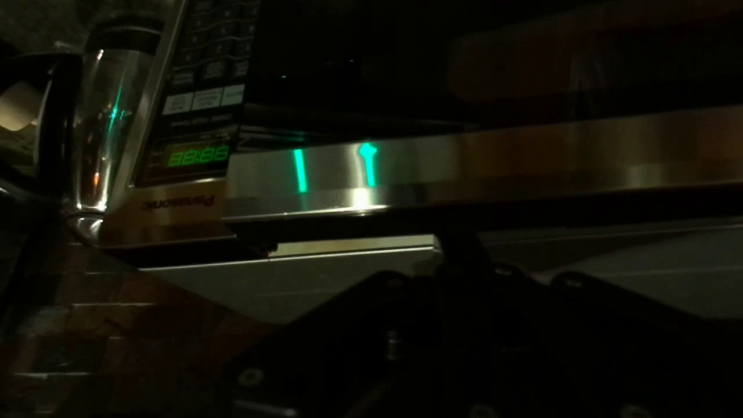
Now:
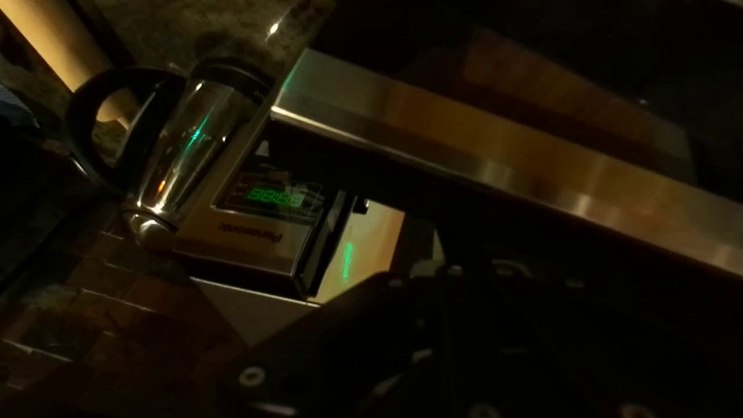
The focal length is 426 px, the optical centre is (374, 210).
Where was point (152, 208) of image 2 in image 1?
[94, 206]
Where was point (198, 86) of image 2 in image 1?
[99, 57]
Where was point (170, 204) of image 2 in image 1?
[108, 196]
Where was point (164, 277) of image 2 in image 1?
hidden
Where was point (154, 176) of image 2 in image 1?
[84, 172]
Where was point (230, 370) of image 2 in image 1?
on the gripper
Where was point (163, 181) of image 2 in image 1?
[96, 173]
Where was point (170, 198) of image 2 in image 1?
[109, 189]
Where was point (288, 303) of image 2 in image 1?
[251, 265]
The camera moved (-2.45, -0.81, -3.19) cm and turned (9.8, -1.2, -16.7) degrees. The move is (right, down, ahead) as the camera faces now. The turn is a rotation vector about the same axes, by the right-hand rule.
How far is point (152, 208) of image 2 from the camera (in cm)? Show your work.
In image 1: (94, 206)
Lens distortion: small
Corrected for the turn = (94, 206) rotated by (-9.8, 1.2, 16.7) degrees = (110, 200)
Parallax in x = 110 - 152 = -42 px
Pixels from centre = 110 - 374 = -264 px
Depth = (focal length * move right - pixels from centre * move ahead) / parallax = (426 * (-2.45) - (-264) * (-3.19)) / (-42) = (-1043.7 - 842.16) / (-42) = -1885.86 / (-42) = 44.9 cm
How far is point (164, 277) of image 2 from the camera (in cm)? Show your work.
In image 1: hidden, so can't triangulate
Depth ~ 67.9 cm
